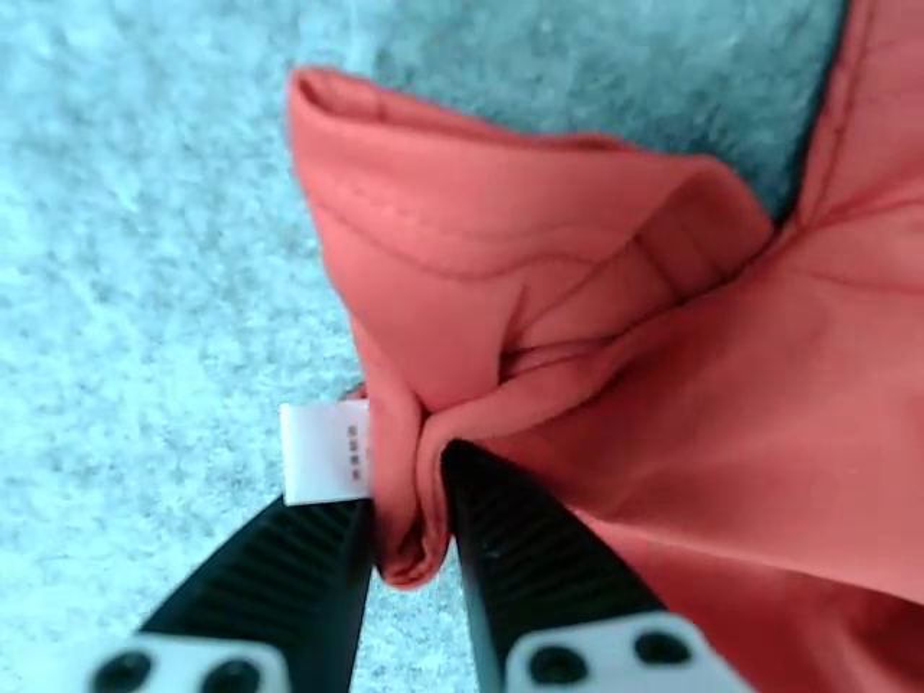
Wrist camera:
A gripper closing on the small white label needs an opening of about 14 millimeters.
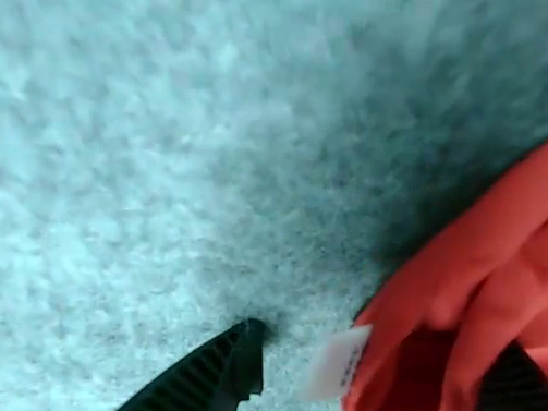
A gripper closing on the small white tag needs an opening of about 11 millimeters.
